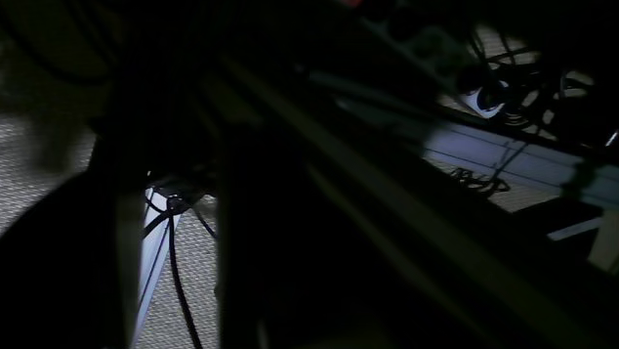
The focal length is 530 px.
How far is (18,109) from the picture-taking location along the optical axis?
548mm

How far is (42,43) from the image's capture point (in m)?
0.54

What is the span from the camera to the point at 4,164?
564mm

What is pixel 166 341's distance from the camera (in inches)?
29.26

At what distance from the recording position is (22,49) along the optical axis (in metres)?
0.53

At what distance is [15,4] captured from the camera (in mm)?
512

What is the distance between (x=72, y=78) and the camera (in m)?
0.56

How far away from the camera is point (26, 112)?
21.78 inches

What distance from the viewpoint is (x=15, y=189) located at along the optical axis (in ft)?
1.90
